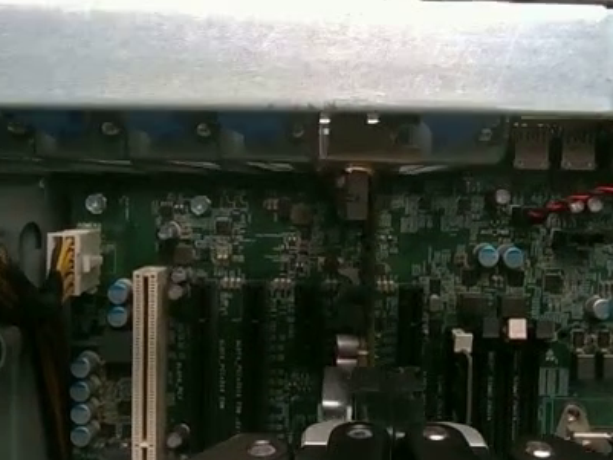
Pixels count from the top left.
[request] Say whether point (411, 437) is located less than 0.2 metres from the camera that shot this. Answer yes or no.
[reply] Yes.
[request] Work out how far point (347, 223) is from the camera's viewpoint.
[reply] Approximately 24.0 centimetres.
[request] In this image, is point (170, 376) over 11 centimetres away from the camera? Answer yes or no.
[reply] Yes.
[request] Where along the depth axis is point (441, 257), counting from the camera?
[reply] Approximately 23.9 centimetres.
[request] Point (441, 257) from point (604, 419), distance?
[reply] Approximately 9.4 centimetres.
